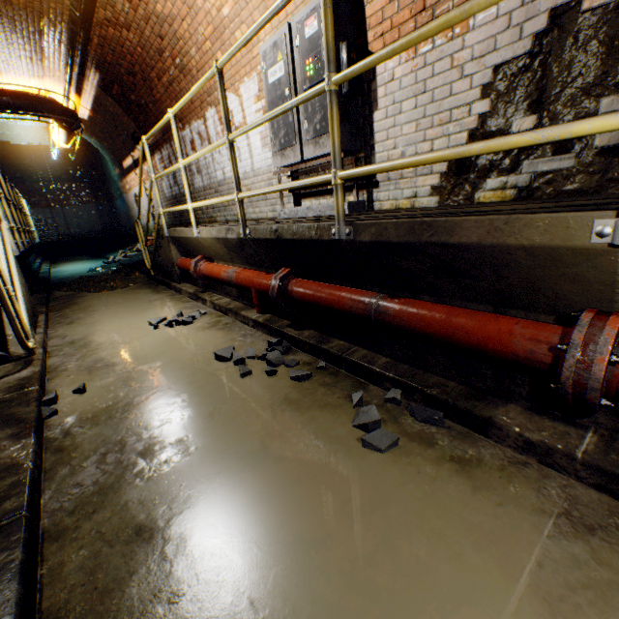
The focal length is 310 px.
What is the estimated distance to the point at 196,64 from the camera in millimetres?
5039

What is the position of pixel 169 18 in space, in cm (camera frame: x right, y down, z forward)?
(-213, -442, 471)

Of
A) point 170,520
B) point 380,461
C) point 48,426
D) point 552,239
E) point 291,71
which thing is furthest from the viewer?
point 291,71

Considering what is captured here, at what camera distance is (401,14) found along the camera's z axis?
101 inches

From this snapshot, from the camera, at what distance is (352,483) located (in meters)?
1.28

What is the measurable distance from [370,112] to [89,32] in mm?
6408

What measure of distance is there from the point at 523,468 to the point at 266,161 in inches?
184

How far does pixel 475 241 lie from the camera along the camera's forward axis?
4.30 feet

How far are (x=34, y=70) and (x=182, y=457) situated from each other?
10282 mm

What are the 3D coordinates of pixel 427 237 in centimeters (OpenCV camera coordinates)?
(56, -34, 147)

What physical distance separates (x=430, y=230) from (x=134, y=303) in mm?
4478

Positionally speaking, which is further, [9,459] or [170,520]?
[9,459]

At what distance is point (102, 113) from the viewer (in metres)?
8.99

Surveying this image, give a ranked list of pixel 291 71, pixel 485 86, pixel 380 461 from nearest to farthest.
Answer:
pixel 380 461, pixel 485 86, pixel 291 71

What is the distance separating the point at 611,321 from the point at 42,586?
6.96 feet

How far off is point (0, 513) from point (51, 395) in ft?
3.85

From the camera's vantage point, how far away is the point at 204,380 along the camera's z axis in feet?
7.25

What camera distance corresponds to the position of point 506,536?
1.03 metres

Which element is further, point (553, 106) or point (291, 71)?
point (291, 71)

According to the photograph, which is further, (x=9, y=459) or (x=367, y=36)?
(x=367, y=36)

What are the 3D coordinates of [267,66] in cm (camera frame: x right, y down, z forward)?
(-49, -281, 358)

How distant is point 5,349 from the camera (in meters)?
2.72

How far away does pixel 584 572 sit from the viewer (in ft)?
3.00
